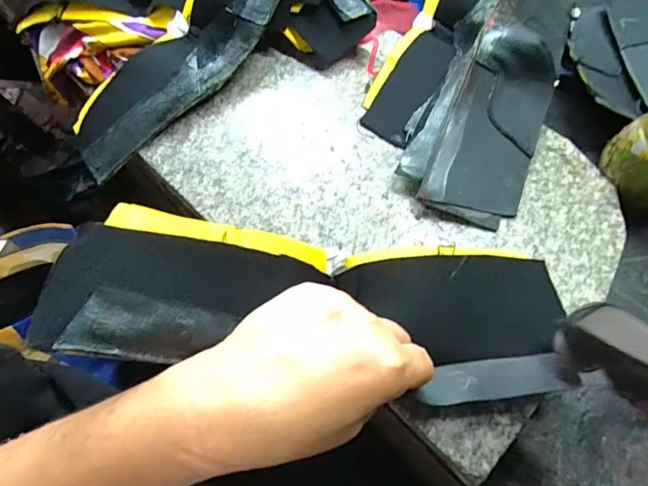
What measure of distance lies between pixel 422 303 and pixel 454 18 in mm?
314

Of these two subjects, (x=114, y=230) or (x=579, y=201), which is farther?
(x=579, y=201)

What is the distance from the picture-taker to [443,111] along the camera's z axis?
0.350m

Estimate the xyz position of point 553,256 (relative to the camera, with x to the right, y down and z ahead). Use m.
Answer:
(0.173, 0.010, 0.323)

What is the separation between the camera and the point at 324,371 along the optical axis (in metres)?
0.191

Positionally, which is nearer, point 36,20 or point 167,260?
point 167,260

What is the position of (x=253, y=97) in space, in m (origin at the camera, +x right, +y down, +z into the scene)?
(-0.064, -0.132, 0.391)

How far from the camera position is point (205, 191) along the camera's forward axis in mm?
343

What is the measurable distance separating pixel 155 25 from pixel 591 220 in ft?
1.401

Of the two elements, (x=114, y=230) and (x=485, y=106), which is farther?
(x=485, y=106)

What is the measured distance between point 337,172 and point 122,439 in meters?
0.242

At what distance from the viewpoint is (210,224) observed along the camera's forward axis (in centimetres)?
24.8

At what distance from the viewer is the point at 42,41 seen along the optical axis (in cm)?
43.2

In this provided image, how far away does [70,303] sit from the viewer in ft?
0.623

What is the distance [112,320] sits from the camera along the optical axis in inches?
7.71

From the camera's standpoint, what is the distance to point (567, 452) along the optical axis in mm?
278

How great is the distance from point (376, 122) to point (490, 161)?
0.101 meters

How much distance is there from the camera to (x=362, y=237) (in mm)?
327

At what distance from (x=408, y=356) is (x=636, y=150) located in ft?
0.867

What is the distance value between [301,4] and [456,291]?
0.295 m

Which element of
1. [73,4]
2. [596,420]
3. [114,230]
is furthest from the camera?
[73,4]

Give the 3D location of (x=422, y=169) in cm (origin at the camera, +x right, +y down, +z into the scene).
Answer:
(7.7, -5.8, 33.7)

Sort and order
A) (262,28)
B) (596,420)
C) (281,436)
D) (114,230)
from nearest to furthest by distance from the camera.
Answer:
(281,436) → (114,230) → (596,420) → (262,28)
